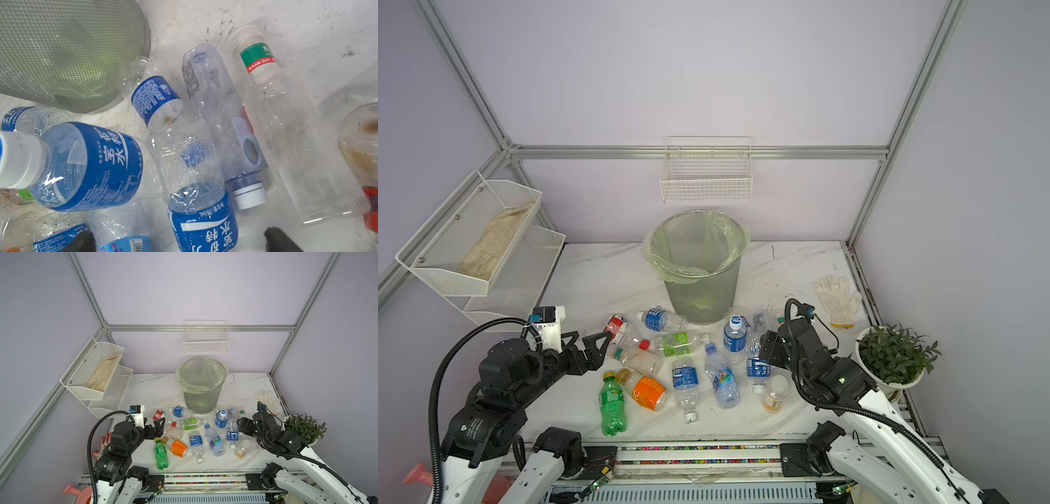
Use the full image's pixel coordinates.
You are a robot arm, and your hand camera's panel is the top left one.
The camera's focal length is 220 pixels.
Question: Figure out the distance from the fingertips to the blue-label bottle located at (201, 238). (Unit: m) Answer in JSON.
Answer: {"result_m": 0.118}

